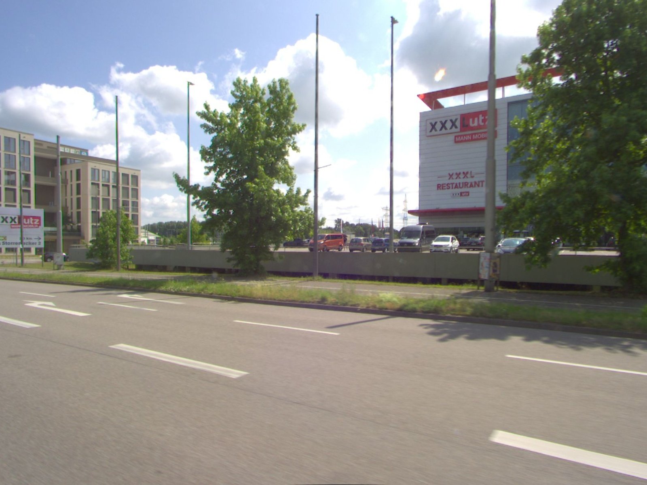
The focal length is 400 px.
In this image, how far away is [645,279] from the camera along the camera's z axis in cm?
1127

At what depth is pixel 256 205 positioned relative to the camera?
19.1 meters

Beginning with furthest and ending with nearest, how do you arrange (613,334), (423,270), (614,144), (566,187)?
(423,270) → (566,187) → (614,144) → (613,334)

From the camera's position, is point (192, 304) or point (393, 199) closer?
point (192, 304)

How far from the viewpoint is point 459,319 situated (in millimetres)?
8935

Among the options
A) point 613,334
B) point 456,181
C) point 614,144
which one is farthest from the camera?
point 456,181

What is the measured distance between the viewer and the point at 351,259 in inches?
925

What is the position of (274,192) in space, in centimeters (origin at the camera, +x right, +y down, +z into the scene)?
(-229, -224, 1881)

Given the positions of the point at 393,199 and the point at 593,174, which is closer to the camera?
the point at 593,174

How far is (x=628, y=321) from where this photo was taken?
7.57 m

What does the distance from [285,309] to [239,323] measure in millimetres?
2315

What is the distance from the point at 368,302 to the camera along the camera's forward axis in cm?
1059

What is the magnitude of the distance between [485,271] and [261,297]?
24.4 ft

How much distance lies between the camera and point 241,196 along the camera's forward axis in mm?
20596

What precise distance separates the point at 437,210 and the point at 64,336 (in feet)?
215

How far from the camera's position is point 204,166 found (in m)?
20.8

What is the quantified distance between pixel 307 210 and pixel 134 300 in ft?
31.3

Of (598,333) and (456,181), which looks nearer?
(598,333)

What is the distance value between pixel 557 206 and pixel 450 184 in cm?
6375

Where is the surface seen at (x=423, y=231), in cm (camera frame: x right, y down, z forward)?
(899, -96, 3519)

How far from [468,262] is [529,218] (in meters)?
8.10

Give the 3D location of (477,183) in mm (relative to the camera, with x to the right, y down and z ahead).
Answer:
(27303, -9998, 69625)

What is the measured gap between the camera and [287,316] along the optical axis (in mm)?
9635
